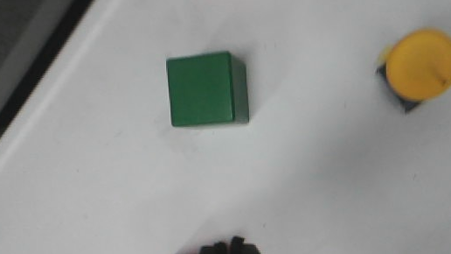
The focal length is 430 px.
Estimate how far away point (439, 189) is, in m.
0.283
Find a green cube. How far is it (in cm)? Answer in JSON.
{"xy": [206, 89], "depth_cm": 26.7}
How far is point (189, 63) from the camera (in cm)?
26.7
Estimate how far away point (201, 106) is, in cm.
26.9
